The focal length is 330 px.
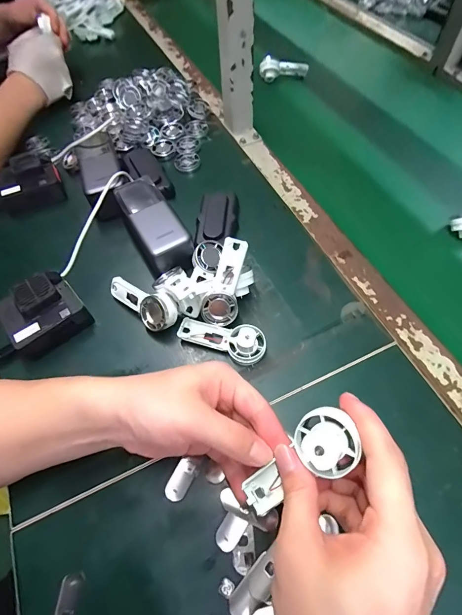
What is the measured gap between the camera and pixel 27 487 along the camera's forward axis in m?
0.30

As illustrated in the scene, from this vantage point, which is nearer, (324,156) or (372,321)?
(372,321)

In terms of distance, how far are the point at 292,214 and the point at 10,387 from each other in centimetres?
37.9

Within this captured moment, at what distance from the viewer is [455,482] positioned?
0.28 metres

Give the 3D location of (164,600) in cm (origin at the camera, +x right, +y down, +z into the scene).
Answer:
(-5.2, 22.8, 25.9)

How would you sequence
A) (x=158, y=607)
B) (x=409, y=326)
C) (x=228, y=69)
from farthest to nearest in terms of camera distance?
(x=228, y=69)
(x=409, y=326)
(x=158, y=607)

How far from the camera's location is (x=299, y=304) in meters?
0.39

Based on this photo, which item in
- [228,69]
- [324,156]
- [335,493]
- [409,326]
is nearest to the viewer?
[335,493]

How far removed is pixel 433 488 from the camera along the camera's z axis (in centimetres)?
28.9

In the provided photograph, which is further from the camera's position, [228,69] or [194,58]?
[194,58]

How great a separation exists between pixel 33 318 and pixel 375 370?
1.186ft

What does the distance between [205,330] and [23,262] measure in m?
0.28

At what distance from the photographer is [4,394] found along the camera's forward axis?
278 millimetres

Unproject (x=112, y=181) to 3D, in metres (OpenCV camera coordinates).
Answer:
(-0.151, -0.162, 0.426)

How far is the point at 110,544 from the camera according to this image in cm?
28.0

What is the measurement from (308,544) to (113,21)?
1129mm

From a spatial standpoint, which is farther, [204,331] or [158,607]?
[204,331]

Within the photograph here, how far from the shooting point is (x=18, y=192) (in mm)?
469

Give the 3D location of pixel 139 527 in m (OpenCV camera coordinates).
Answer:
(-0.078, 0.187, 0.284)

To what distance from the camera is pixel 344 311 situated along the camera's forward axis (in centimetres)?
37.6

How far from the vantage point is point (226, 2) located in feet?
1.38

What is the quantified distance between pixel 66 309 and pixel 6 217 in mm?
229

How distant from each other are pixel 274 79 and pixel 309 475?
0.72m
